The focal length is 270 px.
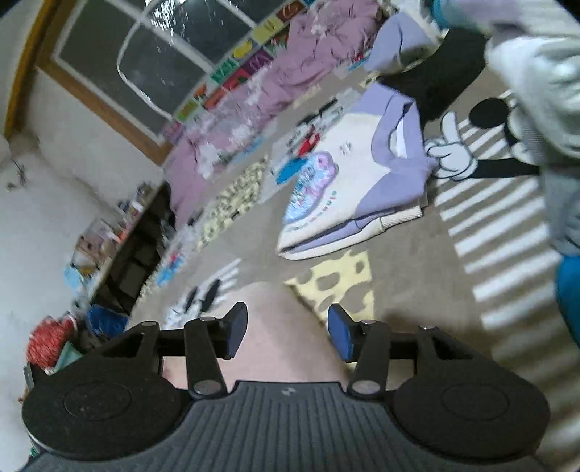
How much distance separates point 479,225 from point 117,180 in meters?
2.294

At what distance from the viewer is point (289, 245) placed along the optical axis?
1.009 ft

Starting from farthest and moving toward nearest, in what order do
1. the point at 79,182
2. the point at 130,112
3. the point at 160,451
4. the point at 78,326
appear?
the point at 79,182 > the point at 130,112 > the point at 78,326 > the point at 160,451

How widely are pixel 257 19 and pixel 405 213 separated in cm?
146.9

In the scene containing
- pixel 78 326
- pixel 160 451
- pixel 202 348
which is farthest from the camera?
pixel 78 326

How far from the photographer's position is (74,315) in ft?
3.647

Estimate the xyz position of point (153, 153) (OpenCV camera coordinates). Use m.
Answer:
(-0.938, -0.643, 1.675)

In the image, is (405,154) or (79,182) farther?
(79,182)

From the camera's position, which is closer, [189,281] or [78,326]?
[189,281]

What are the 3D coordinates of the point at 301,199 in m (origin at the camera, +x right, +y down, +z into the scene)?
(0.019, -0.055, 0.330)

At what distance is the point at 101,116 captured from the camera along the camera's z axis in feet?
4.690

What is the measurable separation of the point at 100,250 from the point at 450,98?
7.037 feet

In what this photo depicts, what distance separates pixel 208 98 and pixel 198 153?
0.378 meters

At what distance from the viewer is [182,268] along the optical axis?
0.702m

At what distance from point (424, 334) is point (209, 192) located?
112.3 centimetres

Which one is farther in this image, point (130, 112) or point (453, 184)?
point (130, 112)

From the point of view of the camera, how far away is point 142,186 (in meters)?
1.795

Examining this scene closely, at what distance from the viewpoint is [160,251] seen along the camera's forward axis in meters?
1.773

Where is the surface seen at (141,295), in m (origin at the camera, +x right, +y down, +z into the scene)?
(-0.584, 0.206, 0.968)

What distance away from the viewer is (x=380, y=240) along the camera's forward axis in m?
0.241

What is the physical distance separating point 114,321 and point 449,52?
1.715 metres

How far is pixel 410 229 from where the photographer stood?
8.68 inches

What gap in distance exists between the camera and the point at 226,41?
3.820ft
